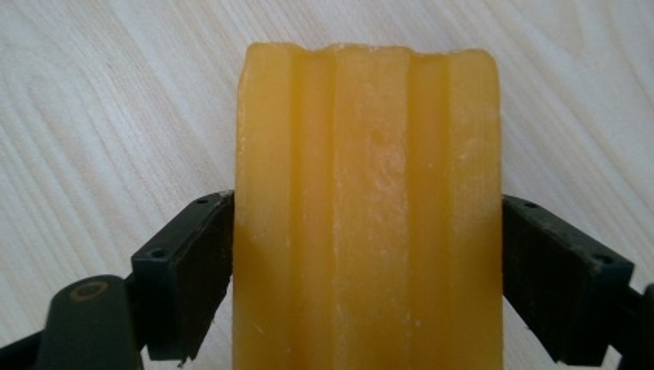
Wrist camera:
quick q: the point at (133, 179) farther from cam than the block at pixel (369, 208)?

yes

